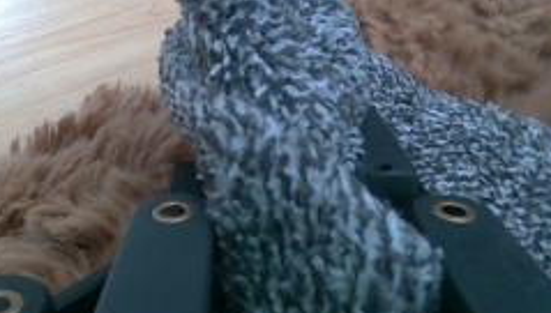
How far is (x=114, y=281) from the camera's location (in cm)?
6.2

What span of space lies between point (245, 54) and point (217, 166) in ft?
0.068

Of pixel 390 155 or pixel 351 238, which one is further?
pixel 390 155

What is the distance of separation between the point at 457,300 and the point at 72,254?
8.4cm

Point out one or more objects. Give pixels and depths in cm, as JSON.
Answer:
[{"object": "grey sock", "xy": [284, 169], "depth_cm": 7.2}]

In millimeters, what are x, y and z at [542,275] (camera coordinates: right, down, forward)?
(34, 15, 65)

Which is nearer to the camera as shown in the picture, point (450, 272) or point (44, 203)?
point (450, 272)

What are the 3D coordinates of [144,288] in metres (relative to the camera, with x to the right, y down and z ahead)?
(-0.016, 0.016, 0.061)

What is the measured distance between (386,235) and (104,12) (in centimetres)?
23.9

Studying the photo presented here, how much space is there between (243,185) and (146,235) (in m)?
0.016

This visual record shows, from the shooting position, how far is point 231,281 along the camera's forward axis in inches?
2.90

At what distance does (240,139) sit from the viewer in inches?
2.97

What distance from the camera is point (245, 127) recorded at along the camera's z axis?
0.249 ft

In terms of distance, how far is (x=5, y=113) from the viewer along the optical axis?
0.210m

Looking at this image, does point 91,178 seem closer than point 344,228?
No

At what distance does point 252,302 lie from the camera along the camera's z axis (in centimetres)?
7.2

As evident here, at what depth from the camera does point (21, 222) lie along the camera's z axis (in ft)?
0.373

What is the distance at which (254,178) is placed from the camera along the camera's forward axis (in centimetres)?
7.3
